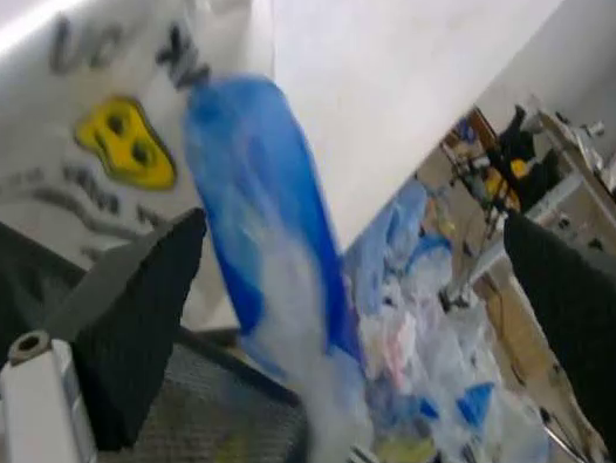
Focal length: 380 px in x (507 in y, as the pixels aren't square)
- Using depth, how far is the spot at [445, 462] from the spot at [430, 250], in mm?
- Roughly 413 millimeters.
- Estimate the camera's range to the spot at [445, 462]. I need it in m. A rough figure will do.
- Close to 0.87 meters.
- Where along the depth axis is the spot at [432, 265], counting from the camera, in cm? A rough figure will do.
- The spot at [432, 265] sits about 107 centimeters away.
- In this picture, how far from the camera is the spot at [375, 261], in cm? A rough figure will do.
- Looks like 96 centimeters.
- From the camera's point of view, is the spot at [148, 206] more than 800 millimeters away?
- Nope.
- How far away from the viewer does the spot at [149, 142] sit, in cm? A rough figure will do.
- I'd say 36 centimeters.
